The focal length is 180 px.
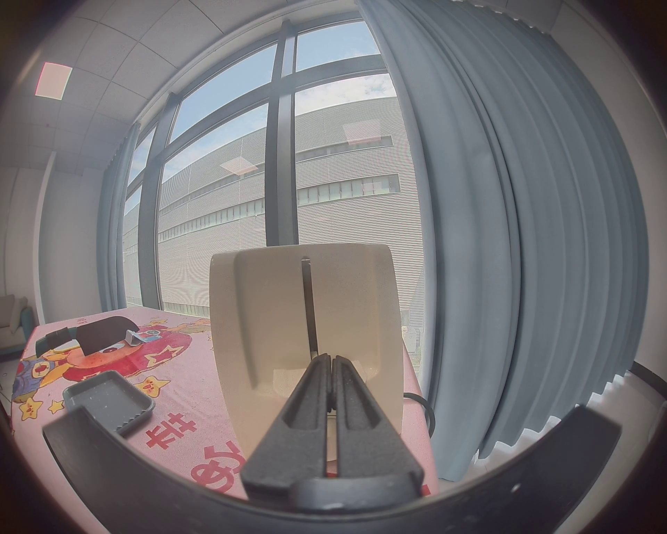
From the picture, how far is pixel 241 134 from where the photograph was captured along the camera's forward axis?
0.874 m

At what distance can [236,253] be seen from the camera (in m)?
0.090

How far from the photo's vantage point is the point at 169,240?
112.2cm

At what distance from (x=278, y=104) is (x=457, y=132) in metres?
0.836

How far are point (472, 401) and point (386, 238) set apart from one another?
664 millimetres

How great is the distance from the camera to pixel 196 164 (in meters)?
0.996

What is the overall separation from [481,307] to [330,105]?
1.087 m

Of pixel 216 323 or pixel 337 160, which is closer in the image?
pixel 216 323

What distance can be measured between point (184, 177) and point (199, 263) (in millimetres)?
698

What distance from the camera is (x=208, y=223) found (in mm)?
970

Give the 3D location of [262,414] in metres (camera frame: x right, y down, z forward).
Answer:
(-0.041, 0.088, 0.084)

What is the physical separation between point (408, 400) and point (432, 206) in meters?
0.491

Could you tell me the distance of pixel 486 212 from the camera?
1.218 feet

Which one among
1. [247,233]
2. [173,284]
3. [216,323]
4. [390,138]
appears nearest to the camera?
[216,323]

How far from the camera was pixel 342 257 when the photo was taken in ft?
0.331

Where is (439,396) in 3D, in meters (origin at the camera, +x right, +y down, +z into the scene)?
(0.339, 0.413, 0.440)

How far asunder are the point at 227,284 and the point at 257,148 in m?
1.074

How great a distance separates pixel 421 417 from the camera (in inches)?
5.15

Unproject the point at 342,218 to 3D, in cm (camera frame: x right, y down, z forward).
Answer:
(4.0, -21.0, 76.8)

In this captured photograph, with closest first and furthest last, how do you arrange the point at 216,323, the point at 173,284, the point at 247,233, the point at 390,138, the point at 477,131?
the point at 216,323, the point at 477,131, the point at 390,138, the point at 247,233, the point at 173,284

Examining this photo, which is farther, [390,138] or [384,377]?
[390,138]

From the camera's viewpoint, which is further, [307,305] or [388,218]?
[388,218]

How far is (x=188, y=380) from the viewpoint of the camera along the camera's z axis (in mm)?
186
